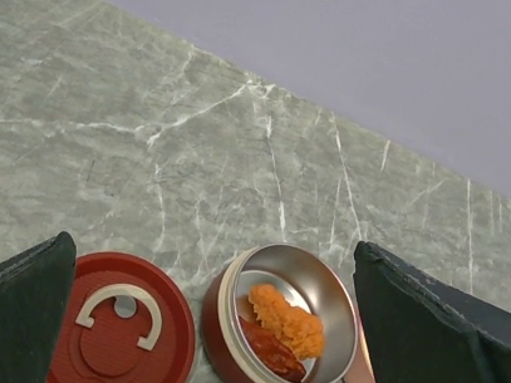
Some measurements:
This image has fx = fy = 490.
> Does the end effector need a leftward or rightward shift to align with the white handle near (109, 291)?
left
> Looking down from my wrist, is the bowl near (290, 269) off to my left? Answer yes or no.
no
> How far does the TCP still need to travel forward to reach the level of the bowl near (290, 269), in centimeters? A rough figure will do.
13
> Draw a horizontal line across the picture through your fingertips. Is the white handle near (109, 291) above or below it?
below
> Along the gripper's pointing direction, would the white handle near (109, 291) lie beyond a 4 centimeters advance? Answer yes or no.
yes
